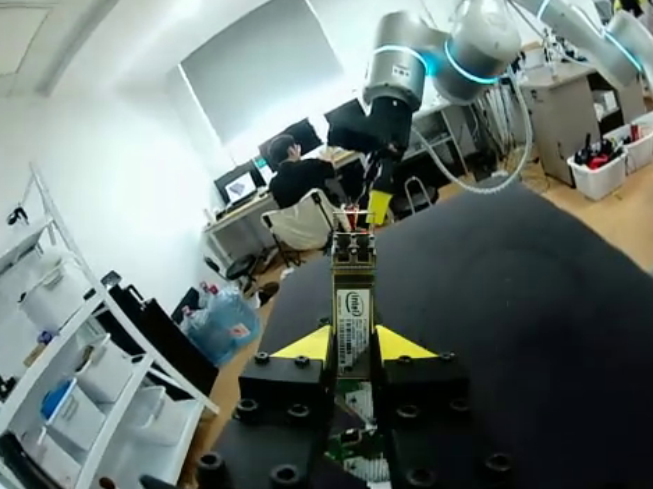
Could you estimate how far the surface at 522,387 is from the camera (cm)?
25.0 centimeters

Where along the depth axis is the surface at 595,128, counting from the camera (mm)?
1216 millimeters

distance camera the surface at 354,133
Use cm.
37.7 centimeters

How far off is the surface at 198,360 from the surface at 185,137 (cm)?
256.1 centimeters

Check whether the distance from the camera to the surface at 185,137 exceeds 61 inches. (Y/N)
Y

